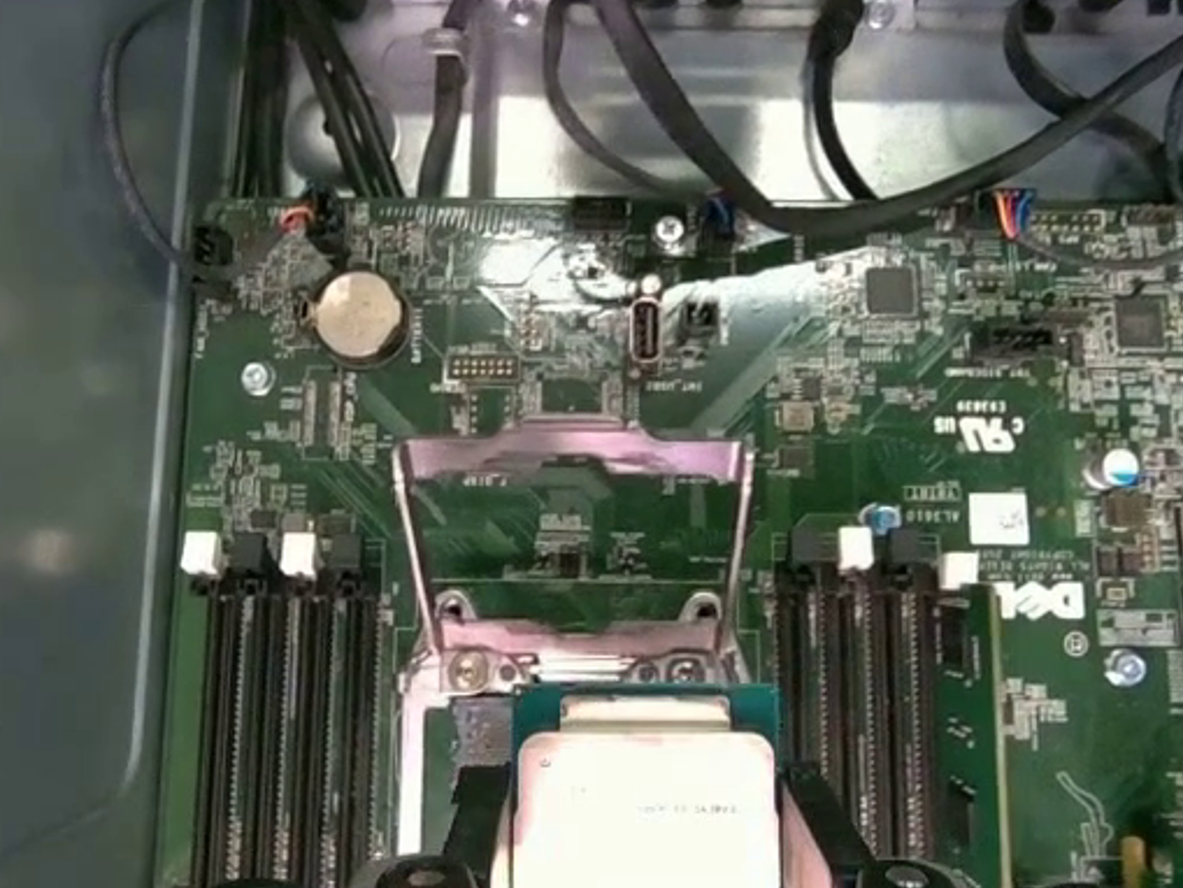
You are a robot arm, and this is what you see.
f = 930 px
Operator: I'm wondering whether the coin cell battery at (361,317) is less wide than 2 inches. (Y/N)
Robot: Y.
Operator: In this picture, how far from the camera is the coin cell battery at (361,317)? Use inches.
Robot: About 8.2 inches.
